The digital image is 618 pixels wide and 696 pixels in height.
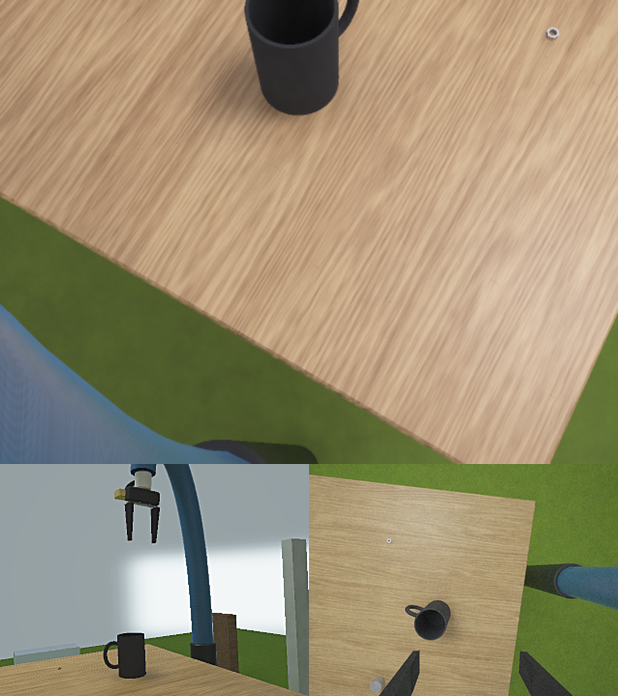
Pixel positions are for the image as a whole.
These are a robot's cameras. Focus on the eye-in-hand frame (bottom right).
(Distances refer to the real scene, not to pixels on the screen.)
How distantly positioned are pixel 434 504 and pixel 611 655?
5.242 feet

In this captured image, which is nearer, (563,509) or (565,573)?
(565,573)

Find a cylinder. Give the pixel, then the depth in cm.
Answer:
(377,684), 48.7 cm

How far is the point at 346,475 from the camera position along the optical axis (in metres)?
1.285

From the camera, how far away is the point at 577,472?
4.125 feet

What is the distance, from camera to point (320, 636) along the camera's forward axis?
50.5 cm

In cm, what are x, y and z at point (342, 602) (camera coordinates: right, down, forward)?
(-32.6, 5.9, 49.8)

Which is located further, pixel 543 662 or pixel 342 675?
pixel 543 662

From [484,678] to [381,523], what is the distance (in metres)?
0.495

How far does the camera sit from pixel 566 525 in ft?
4.199

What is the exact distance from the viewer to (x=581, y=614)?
131.6 centimetres

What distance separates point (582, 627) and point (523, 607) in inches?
17.26

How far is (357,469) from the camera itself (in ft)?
4.203

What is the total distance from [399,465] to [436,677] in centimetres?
135.2

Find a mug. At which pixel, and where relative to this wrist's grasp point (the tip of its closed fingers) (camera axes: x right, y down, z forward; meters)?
(430, 619), offset (-0.092, 0.043, 0.351)

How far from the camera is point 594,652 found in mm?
1331

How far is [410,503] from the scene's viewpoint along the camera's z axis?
47.9 centimetres

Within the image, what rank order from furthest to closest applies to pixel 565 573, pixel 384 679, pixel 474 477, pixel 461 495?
pixel 474 477 → pixel 384 679 → pixel 461 495 → pixel 565 573

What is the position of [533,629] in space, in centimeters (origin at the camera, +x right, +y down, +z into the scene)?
(49.8, 35.6, 132.8)
